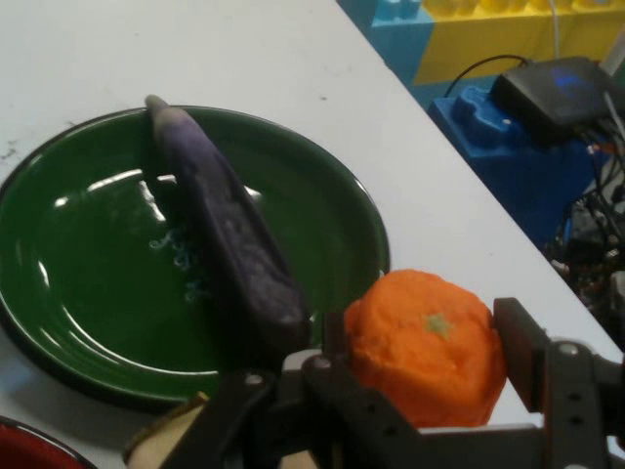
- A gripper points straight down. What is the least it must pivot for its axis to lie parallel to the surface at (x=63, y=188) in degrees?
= 40
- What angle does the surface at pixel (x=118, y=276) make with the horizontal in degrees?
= 2
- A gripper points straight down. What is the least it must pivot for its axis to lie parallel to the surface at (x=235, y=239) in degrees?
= 86
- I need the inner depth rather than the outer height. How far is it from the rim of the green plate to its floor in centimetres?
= 3
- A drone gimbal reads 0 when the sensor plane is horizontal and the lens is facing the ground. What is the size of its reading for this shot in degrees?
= 44
